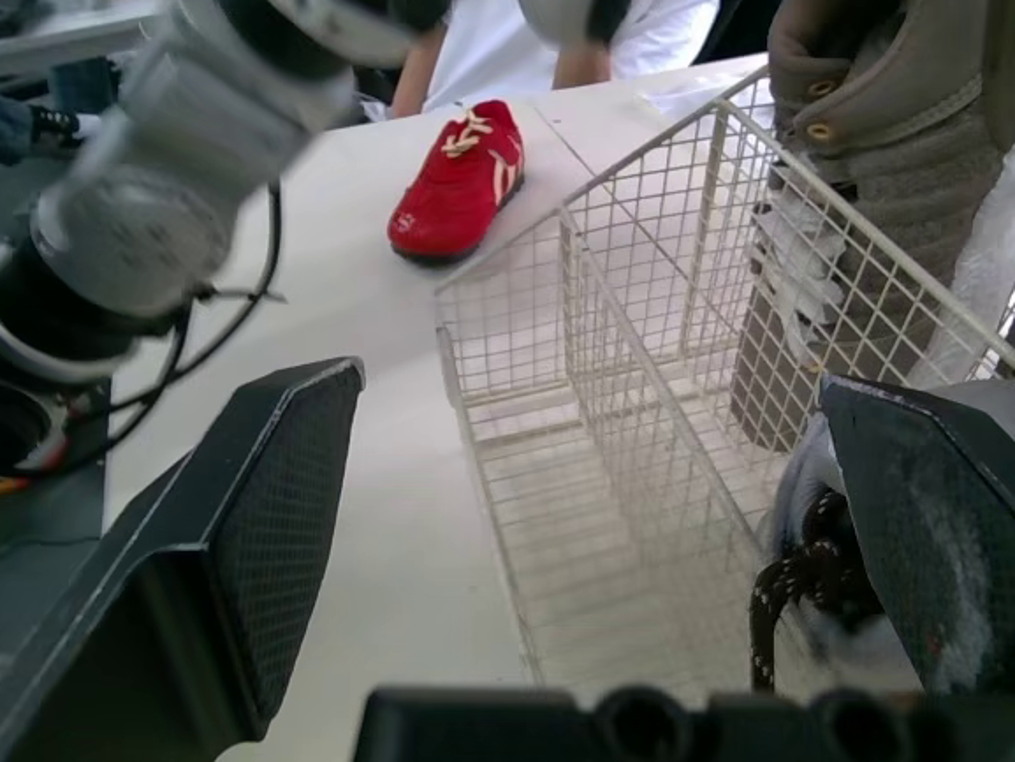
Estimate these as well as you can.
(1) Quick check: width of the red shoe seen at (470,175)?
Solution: Roughly 6.8 cm.
